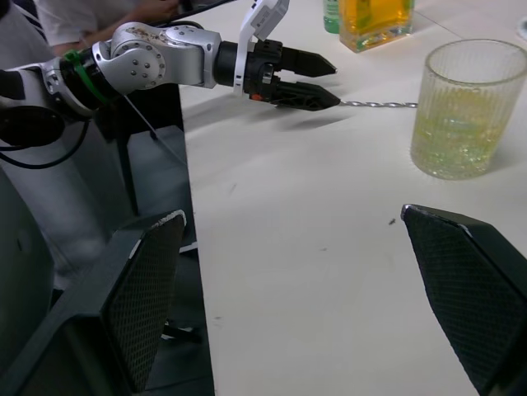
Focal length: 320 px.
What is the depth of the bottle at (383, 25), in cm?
46.0
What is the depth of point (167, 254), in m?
0.09
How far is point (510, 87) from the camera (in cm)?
22.5
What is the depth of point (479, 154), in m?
0.27
